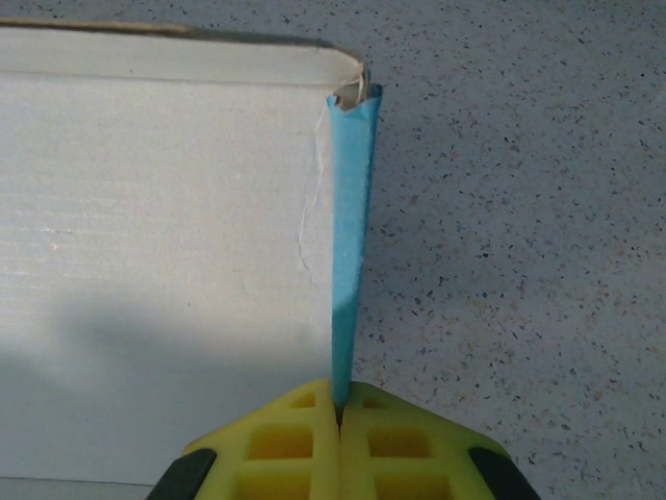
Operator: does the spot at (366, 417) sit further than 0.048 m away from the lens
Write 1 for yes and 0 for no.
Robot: 1
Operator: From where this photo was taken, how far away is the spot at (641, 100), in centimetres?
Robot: 25.1
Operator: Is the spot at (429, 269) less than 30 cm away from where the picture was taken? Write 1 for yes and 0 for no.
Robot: 1
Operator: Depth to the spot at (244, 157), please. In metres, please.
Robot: 0.087
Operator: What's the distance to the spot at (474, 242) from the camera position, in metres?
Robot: 0.201
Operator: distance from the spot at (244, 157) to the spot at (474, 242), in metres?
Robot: 0.145
